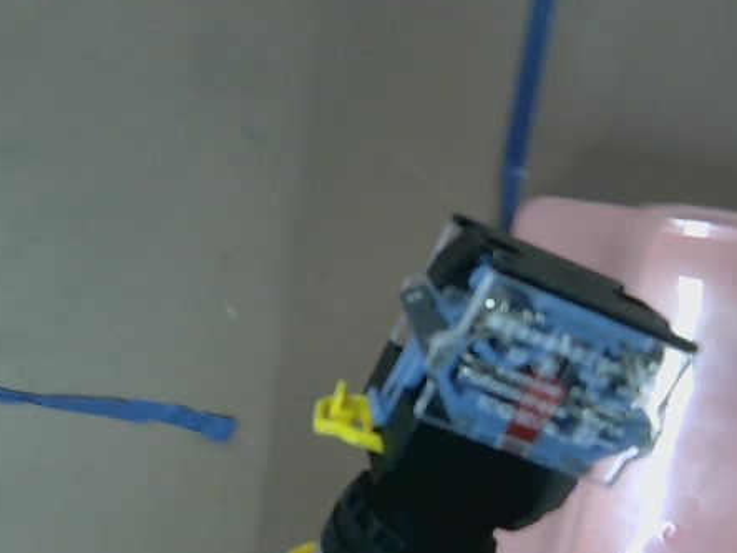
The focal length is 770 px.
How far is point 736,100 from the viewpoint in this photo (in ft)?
1.124

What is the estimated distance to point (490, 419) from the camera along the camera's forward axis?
0.105m

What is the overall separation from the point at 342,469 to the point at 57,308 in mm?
143

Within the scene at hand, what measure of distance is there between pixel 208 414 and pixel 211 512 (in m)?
0.048

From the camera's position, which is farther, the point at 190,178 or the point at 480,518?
the point at 190,178

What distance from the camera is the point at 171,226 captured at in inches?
11.98

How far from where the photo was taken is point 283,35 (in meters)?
0.297

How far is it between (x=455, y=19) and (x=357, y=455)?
0.620ft

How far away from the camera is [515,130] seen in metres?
0.325

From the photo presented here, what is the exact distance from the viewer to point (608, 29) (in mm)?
324

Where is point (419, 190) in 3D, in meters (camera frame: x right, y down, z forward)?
(0.021, -0.036, 0.322)

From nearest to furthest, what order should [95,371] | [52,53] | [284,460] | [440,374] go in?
[440,374] → [52,53] → [95,371] → [284,460]

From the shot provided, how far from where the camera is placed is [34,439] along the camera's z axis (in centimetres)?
31.1

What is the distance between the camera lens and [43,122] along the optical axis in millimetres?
286

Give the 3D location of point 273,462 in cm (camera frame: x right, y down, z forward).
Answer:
(-4.2, 8.3, 33.6)

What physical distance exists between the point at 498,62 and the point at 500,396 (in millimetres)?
238

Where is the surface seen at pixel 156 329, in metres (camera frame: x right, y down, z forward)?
(-0.088, 0.022, 0.312)

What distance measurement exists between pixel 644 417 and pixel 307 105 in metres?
0.226

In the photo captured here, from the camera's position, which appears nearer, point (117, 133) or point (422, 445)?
point (422, 445)

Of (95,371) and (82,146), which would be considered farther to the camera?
(95,371)

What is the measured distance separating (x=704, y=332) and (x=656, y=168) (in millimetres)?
82

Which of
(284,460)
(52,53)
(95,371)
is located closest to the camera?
(52,53)

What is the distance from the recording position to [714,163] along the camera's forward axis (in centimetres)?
34.7
